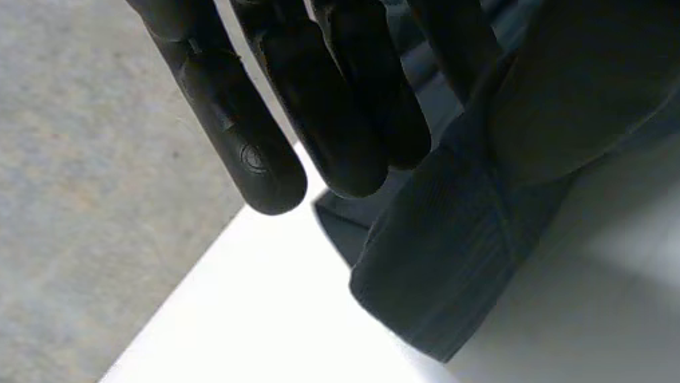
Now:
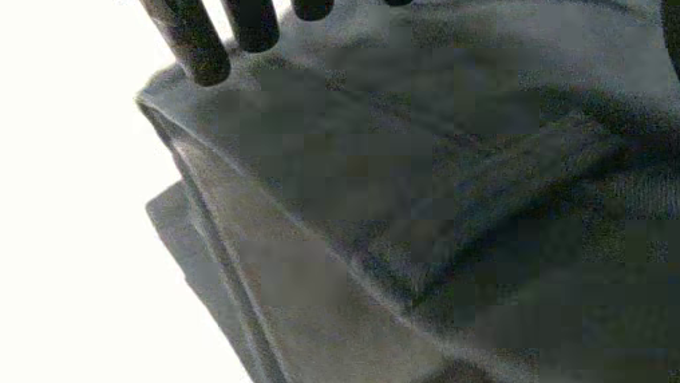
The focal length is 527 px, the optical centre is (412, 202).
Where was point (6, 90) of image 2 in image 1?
[261, 82]
